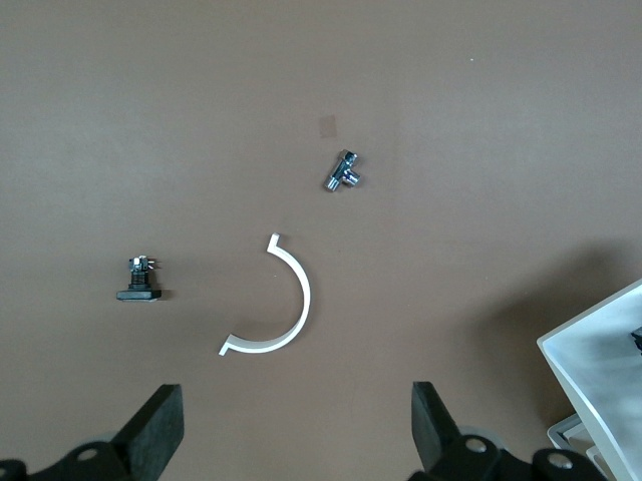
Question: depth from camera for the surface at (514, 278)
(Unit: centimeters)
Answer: Its depth is about 56.3cm.

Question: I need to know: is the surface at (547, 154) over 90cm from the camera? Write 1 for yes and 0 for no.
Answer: 0

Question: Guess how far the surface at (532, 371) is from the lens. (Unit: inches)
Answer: 22.9in from the camera.

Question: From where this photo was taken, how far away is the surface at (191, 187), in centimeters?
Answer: Roughly 55.0cm.

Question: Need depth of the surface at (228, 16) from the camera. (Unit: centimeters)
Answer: The camera is 51.9cm from the surface at (228, 16).

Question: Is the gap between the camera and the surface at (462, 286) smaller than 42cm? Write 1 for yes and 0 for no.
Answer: 0

